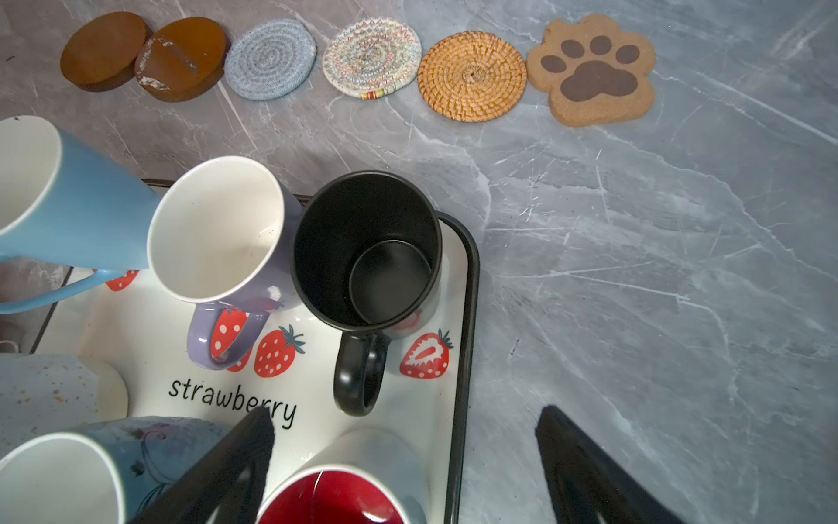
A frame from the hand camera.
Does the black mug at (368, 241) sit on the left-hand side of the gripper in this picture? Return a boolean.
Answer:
True
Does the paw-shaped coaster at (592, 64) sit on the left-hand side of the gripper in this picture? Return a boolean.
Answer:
False
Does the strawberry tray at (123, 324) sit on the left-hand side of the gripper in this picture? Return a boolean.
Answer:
True
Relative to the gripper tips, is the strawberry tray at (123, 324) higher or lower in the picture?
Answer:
Higher
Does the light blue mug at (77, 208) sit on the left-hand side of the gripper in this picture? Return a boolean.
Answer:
True
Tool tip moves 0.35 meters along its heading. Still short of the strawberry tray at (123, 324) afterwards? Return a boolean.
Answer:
False
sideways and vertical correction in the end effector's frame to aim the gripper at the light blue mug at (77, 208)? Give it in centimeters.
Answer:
left by 21.2 and up by 2.7
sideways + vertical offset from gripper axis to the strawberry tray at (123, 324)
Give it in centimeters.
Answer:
left by 24.6 and down by 7.9
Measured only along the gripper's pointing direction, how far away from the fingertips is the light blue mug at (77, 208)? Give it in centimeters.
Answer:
12.2
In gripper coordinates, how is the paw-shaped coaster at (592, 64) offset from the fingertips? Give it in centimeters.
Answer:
right by 18.1, up by 11.3 and forward by 26.7
